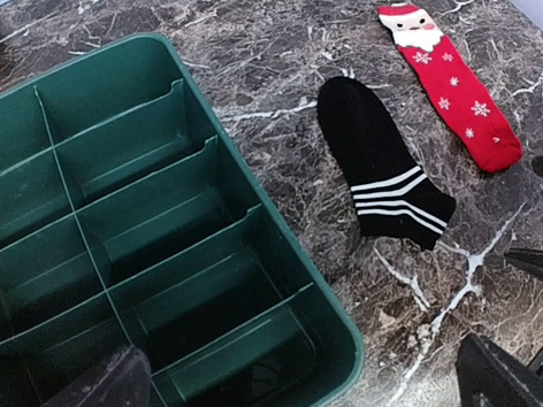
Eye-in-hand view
Of the red snowflake sock @ (459,98) and the black sock @ (398,202), the one with less distance to the fingertips is the black sock.
